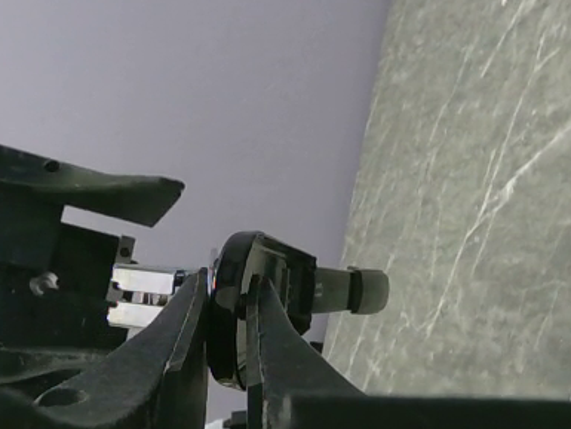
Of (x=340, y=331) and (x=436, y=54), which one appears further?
(x=340, y=331)

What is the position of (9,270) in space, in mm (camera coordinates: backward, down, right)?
(-302, 30, -147)

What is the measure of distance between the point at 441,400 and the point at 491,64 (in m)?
0.550

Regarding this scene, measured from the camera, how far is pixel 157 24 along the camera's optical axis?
82.9cm

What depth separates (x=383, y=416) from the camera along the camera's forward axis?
33 mm

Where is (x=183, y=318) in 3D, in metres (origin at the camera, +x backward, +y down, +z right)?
(-0.108, 0.019, -0.019)

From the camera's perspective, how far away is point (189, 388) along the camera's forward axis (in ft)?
0.252

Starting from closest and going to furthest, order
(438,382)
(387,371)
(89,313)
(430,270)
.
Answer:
(89,313)
(438,382)
(430,270)
(387,371)

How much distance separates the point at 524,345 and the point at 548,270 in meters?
0.055

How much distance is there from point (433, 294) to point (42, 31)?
0.632 meters

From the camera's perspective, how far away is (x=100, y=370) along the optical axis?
0.084m

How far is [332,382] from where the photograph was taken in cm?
8.1

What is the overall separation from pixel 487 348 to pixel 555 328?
8.0cm

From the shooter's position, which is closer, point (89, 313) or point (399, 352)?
point (89, 313)

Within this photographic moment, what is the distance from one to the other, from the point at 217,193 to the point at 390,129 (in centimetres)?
26.7

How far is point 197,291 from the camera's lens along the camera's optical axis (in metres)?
0.126

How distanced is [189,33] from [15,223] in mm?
596

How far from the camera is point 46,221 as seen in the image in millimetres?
312

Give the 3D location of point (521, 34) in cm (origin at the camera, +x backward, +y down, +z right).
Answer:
(-49.7, -15.0, 19.6)

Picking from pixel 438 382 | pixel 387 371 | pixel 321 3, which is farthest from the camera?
pixel 321 3

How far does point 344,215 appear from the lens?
89.4cm

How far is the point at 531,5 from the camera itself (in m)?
0.490

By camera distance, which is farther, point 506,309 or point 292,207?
point 292,207
